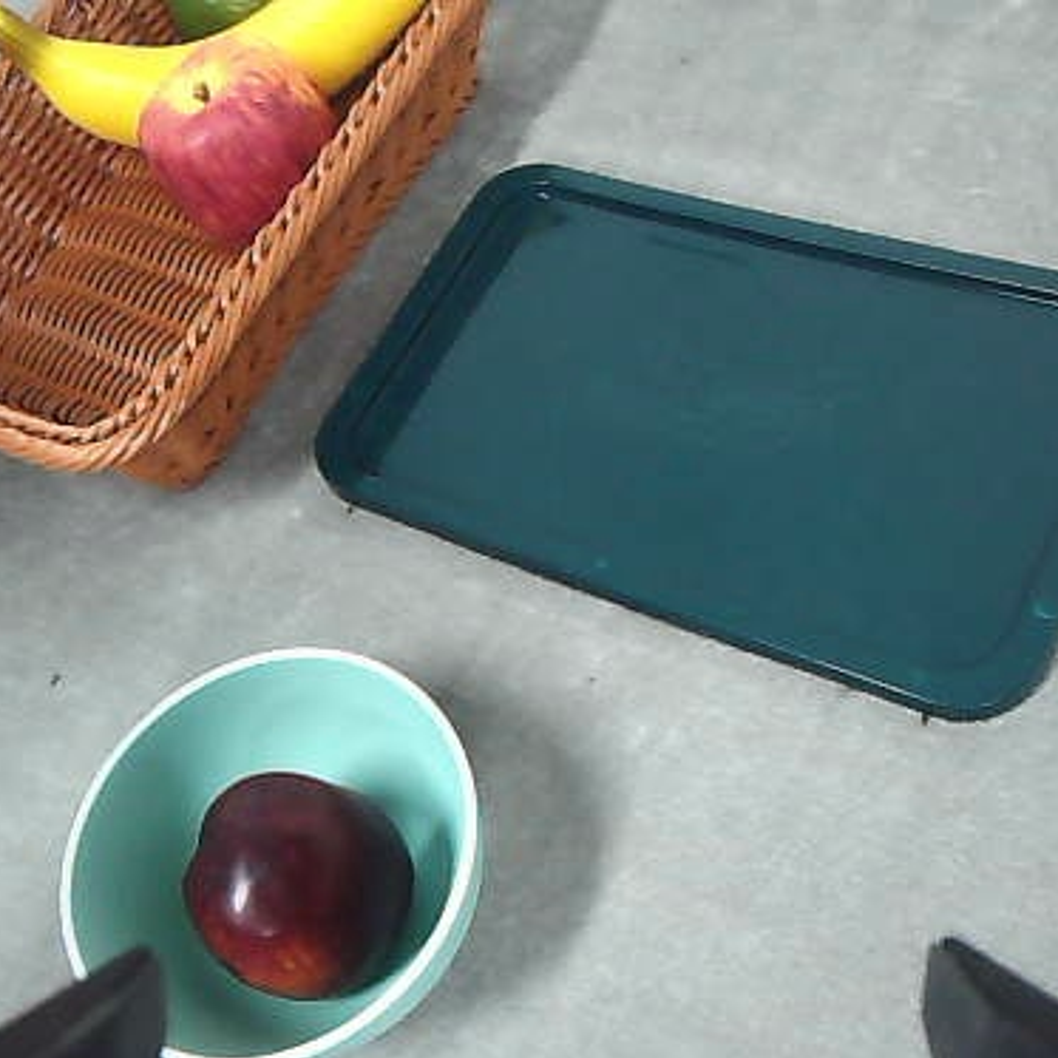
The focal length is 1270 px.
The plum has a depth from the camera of 13 inches.
